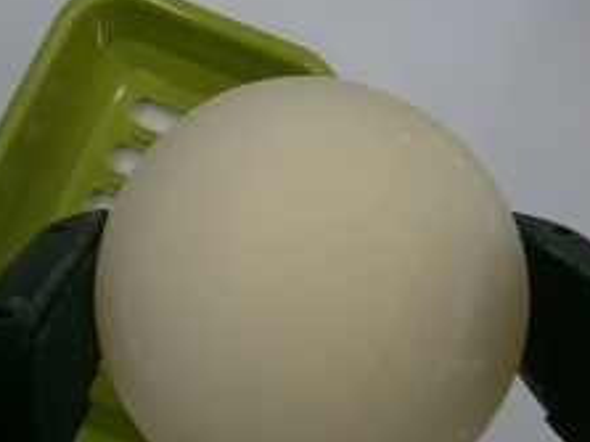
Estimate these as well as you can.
(1) What's the range from the camera to the point at (197, 287)? Round it.
Solution: Approximately 8 cm
(2) What's the distance from my viewpoint to the point at (310, 160)? Round it.
Solution: Approximately 8 cm
(3) What's the range from the camera to the point at (59, 144)? Round it.
Solution: Approximately 18 cm
(4) Compute the norm of the vector from the point at (59, 144) to the point at (432, 250). Round it.
Solution: Approximately 14 cm
(5) The point at (427, 374) — depth? Round it.
Solution: Approximately 8 cm
(6) the depth at the point at (432, 250)? Round it.
Solution: Approximately 8 cm
(7) Tell me how far into the scene the point at (56, 234) sits, measured from the camera. Round it.
Solution: Approximately 8 cm
(8) distance from camera to the point at (120, 366)? Round it.
Solution: Approximately 8 cm
